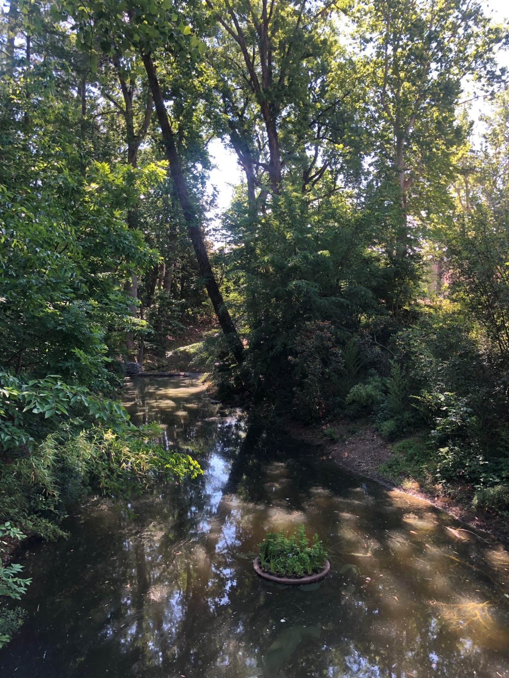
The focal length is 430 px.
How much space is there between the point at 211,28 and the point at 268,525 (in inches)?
561

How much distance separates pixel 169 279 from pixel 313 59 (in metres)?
14.9

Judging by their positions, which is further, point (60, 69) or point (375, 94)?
point (375, 94)

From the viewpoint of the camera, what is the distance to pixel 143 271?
17.1ft

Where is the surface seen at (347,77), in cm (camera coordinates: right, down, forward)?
(395, -1112, 1812)

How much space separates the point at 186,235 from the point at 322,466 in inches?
427

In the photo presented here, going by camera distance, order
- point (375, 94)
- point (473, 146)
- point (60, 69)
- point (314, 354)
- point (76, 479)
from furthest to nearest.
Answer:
1. point (473, 146)
2. point (375, 94)
3. point (314, 354)
4. point (60, 69)
5. point (76, 479)

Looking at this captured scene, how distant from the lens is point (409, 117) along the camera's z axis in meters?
17.0

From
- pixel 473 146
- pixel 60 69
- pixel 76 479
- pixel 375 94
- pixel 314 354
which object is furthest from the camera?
pixel 473 146

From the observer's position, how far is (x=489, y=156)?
2456 centimetres

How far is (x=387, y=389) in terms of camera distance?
10.0 metres

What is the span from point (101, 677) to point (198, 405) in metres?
11.8

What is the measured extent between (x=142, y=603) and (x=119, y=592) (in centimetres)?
37

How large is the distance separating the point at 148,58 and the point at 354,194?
851 centimetres

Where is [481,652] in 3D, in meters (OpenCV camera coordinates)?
(1.88, 2.59, 3.53)

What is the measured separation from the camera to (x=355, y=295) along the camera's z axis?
1170cm

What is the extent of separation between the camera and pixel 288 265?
34.9 feet

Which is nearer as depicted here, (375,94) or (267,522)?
(267,522)

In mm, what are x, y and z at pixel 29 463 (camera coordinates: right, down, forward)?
(-1581, 876, 3002)

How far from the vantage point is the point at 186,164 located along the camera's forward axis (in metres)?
16.3

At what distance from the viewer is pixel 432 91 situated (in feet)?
52.9

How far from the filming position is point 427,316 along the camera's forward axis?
922 centimetres

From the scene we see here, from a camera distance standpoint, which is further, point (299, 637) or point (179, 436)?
point (179, 436)
